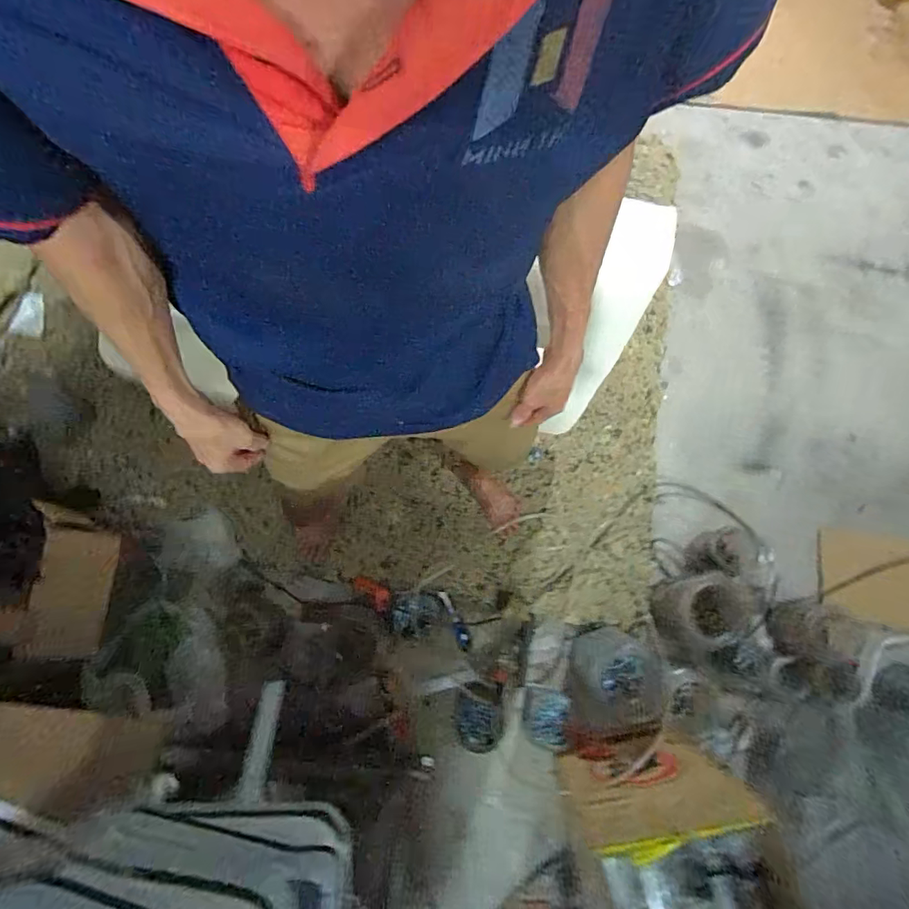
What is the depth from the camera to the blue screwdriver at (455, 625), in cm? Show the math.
Edges: (442, 590), (467, 651)
Physical size across the view: about 17.2 cm
Size in the image = sqrt((467 - 442)^2 + (651 - 590)^2) = 66 px
Focal length: about 480 px
Distance = focal length * physical size / size in the image = 480 * 17.2 / 66 = 125.1 cm
